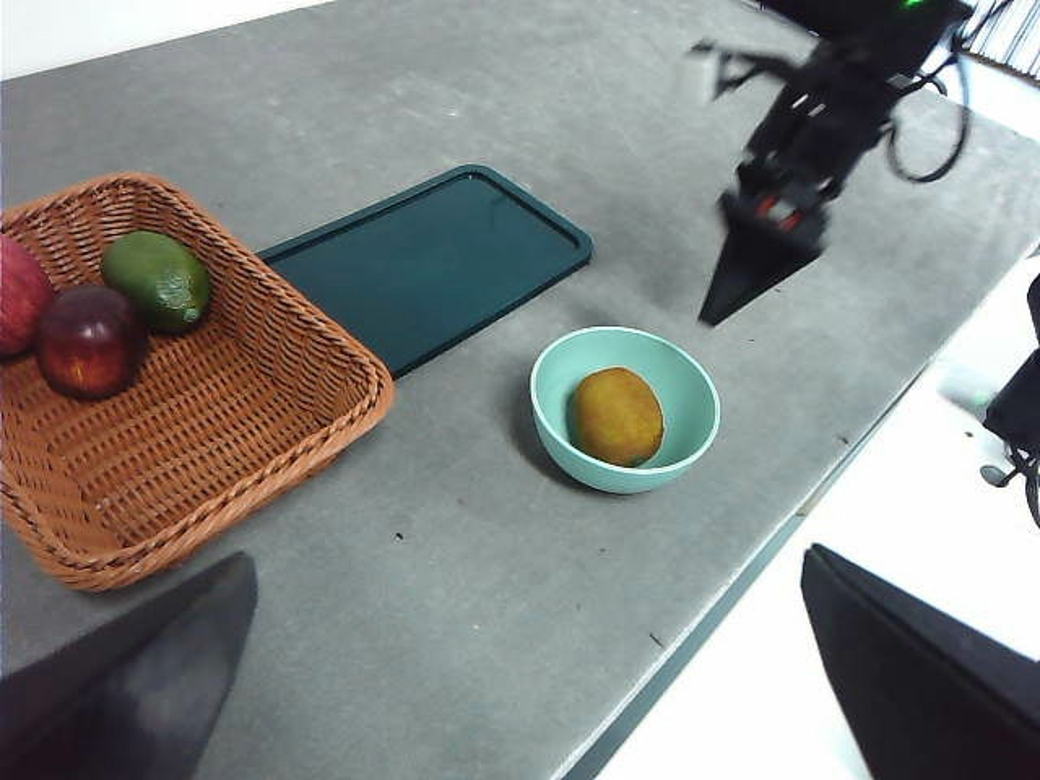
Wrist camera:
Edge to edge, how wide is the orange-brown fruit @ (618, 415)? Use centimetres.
~5.6 cm
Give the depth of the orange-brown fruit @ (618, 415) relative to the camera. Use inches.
~18.3 in
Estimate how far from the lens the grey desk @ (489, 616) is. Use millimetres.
~411 mm
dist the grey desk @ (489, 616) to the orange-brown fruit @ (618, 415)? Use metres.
~0.146 m
